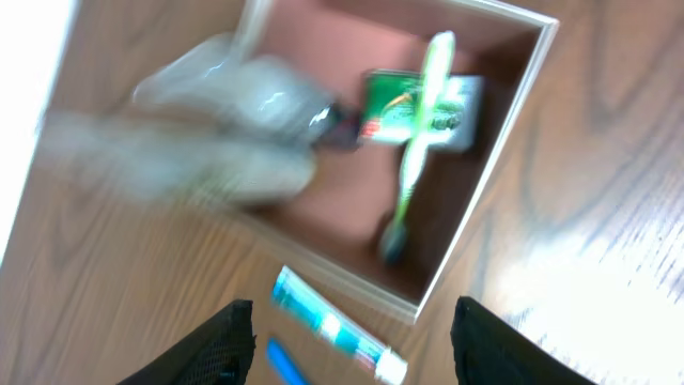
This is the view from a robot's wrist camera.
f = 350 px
The point at (43,128) vs the point at (212,341): how much deeper into the scene is the first in m? Answer: 0.375 m.
closer one? the point at (271,281) / the point at (491,302) Answer: The point at (491,302).
nearer the camera? the point at (574,338) or the point at (291,107) Answer: The point at (291,107).
